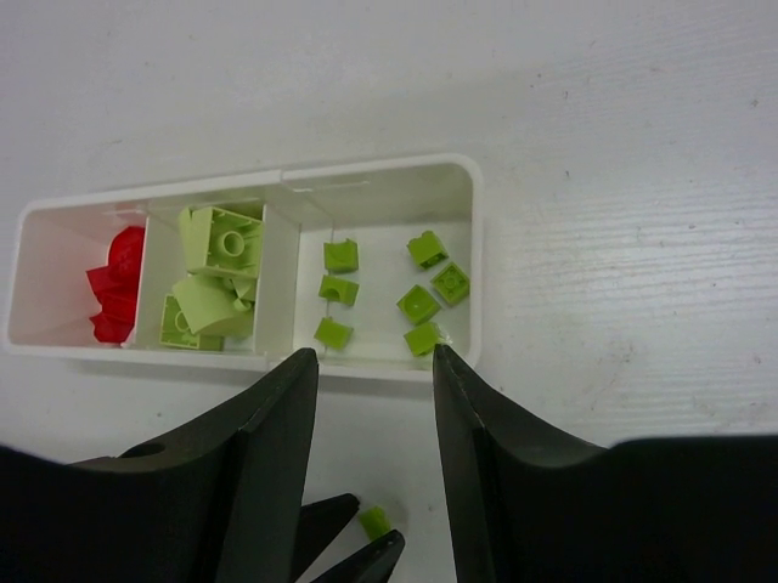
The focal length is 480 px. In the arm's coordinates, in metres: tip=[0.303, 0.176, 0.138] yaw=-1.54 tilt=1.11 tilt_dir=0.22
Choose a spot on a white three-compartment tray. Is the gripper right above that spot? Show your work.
White three-compartment tray: at (379, 203)
Where the gripper would land: (461, 371)
Gap right in the image ≈ -0.033 m
Gap up in the image ≈ 0.088 m
Image right, in the arm's axes = (cos(yaw), sin(yaw)) = (cos(-1.54), sin(-1.54)) = (0.031, -1.000)
Image up, in the arm's axes = (-sin(yaw), cos(yaw)) = (1.000, 0.031)
Move = gap right · image right + gap up · image up = -0.033 · (0.031, -1.000) + 0.088 · (1.000, 0.031) = (0.087, 0.036) m
New position = tip + move = (0.303, 0.176) + (0.087, 0.036) = (0.390, 0.212) m
Length of the move = √(0.087² + 0.036²) = 0.094 m
Lined up (within 0.02 m)? 0.094 ≥ 0.02, so no
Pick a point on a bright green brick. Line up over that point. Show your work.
Bright green brick: at (417, 304)
Where the gripper would land: (461, 371)
Gap right in the image ≈ -0.019 m
Gap up in the image ≈ 0.035 m
Image right, in the arm's axes = (cos(yaw), sin(yaw)) = (cos(-1.54), sin(-1.54)) = (0.031, -1.000)
Image up, in the arm's axes = (-sin(yaw), cos(yaw)) = (1.000, 0.031)
Move = gap right · image right + gap up · image up = -0.019 · (0.031, -1.000) + 0.035 · (1.000, 0.031) = (0.034, 0.020) m
New position = tip + move = (0.303, 0.176) + (0.034, 0.020) = (0.337, 0.196) m
Length of the move = √(0.034² + 0.020²) = 0.039 m
Already lined up (within 0.02 m)? 0.039 ≥ 0.02, so no
